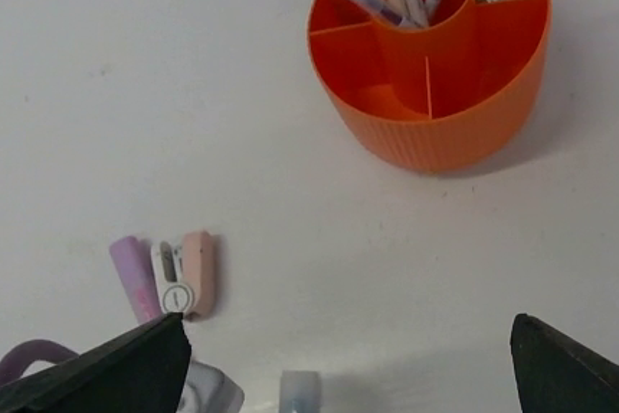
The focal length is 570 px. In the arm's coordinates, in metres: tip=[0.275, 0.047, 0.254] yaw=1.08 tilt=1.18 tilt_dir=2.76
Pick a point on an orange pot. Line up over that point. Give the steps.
Orange pot: pixel (429, 59)
Spot straight below the gripper: (454, 387)
Error right in the image ≈ 0.004 m
Error up in the image ≈ 0.182 m
Image right, in the arm's axes = (cos(yaw), sin(yaw)) = (cos(1.08), sin(1.08)) = (0.471, 0.882)
Image up, in the arm's axes = (-sin(yaw), cos(yaw)) = (-0.882, 0.471)
Move = error right * image right + error up * image up = 0.004 * (0.471, 0.882) + 0.182 * (-0.882, 0.471) = (-0.159, 0.089) m
New position = tip + move = (0.275, 0.047) + (-0.159, 0.089) = (0.116, 0.136) m
Distance to move = sqrt((-0.159)^2 + 0.089^2) = 0.182 m
Lined up before moving (within 0.02 m)? 0.182 >= 0.02, so no
